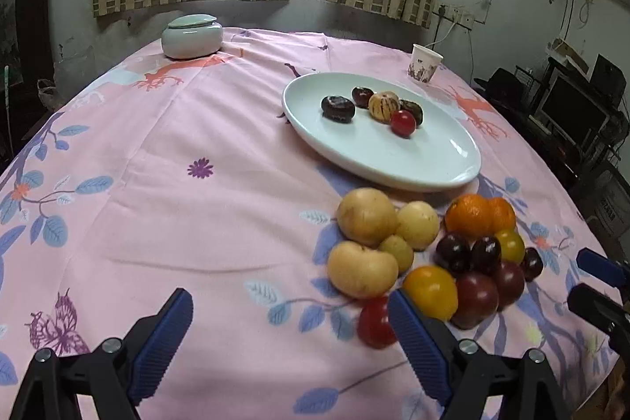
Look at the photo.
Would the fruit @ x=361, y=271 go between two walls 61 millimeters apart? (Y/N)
Y
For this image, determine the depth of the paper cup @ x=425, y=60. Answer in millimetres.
I'd say 453 millimeters.
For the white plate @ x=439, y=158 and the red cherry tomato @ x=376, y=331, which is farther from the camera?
The white plate sits farther back.
